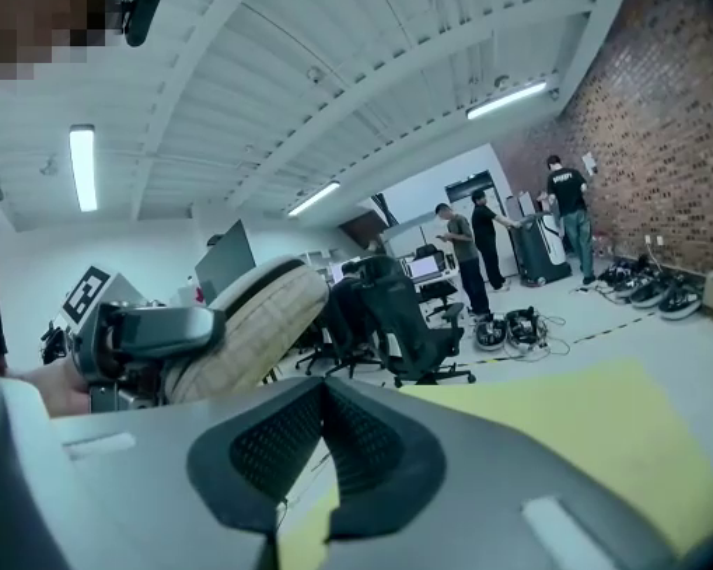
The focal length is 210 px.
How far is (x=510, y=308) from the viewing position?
2456 millimetres

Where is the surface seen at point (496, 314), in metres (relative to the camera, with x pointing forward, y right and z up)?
(2.075, 1.495, -0.322)

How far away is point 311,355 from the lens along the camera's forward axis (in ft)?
9.54

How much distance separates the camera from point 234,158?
2.14 m

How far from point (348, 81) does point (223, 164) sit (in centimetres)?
179.1

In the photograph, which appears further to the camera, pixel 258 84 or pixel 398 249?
pixel 398 249

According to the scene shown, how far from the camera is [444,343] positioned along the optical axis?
1325 millimetres

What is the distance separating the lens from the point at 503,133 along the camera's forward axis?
258.7 centimetres

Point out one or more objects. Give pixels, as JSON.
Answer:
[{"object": "case", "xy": [252, 325]}]

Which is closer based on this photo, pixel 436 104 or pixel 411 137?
pixel 436 104

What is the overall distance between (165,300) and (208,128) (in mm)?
2223

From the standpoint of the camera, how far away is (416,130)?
9.420ft

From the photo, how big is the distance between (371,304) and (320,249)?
139.49 inches

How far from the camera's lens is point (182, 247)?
2.47m

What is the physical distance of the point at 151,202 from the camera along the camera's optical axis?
6.697ft

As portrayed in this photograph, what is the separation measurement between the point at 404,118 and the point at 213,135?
2.52m

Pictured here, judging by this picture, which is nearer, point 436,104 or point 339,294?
point 339,294

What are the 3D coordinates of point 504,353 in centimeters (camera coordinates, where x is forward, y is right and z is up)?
(165.1, 130.6, -60.3)
